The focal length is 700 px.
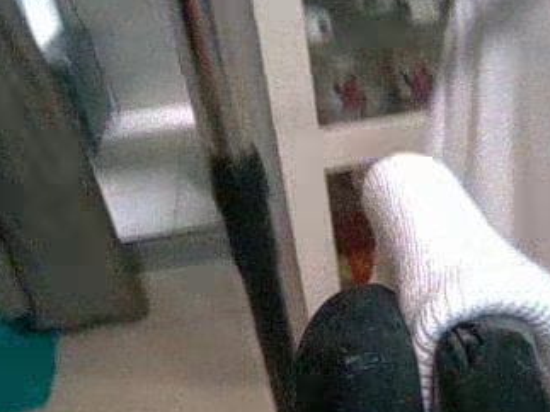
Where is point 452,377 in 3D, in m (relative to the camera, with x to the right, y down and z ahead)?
(0.019, 0.018, 0.070)

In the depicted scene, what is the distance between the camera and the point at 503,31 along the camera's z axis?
1.500ft

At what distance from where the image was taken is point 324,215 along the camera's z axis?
96.6cm

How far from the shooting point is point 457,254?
0.088 meters

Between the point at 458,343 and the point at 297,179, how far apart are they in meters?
0.865

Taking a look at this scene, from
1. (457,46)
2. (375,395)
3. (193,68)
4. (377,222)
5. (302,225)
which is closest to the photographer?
(375,395)

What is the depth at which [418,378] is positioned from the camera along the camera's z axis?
0.071 m

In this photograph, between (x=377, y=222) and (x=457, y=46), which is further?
(x=457, y=46)

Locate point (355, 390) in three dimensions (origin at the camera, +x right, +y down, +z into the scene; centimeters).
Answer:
(0.8, 1.8, 6.7)

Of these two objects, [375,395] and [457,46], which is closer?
[375,395]

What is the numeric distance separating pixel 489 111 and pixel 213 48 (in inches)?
9.03

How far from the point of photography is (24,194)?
3.756ft

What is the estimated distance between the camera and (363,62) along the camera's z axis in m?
1.048

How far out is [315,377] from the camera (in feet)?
0.236

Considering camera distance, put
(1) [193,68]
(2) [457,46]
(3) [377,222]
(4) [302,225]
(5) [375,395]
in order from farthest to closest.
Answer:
(4) [302,225]
(2) [457,46]
(1) [193,68]
(3) [377,222]
(5) [375,395]

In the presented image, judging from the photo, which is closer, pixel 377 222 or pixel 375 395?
pixel 375 395

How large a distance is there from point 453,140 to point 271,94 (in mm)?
414

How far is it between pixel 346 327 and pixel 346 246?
36.79 inches

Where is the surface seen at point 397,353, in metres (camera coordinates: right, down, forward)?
(0.013, 0.016, 0.072)

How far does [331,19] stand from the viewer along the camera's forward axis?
3.373 feet

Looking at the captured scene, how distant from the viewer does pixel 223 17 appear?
0.341 m

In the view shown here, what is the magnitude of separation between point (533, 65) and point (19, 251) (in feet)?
3.178

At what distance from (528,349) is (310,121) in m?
0.847
